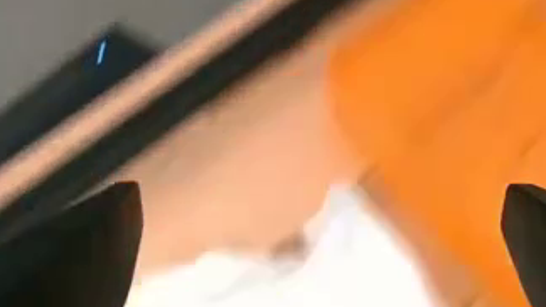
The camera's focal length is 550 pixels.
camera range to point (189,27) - 1.341 m.
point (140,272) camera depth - 0.312 m.
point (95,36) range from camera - 1.347 m.
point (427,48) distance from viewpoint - 0.353 m.
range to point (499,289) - 0.305 m.
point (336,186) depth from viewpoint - 0.326 m.
